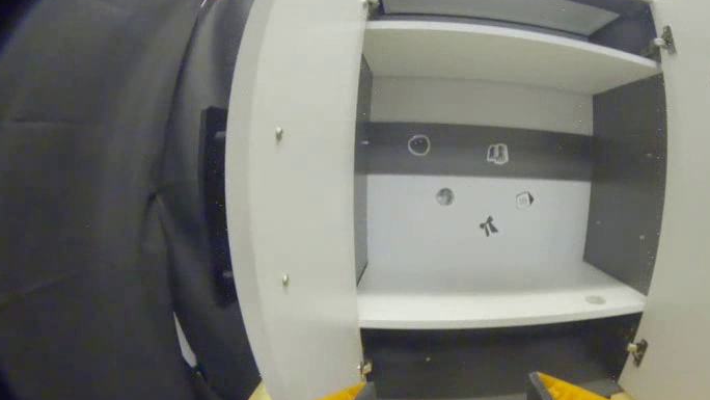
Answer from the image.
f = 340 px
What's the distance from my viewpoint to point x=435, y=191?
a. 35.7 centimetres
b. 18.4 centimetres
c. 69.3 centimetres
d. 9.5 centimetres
c. 69.3 centimetres
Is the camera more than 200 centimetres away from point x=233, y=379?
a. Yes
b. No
b. No
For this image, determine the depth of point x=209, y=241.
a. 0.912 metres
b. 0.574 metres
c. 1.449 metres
a. 0.912 metres
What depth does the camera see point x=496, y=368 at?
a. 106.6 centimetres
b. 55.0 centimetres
b. 55.0 centimetres
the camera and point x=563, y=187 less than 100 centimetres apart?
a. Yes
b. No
a. Yes
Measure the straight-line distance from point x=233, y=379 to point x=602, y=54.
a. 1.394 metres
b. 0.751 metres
a. 1.394 metres
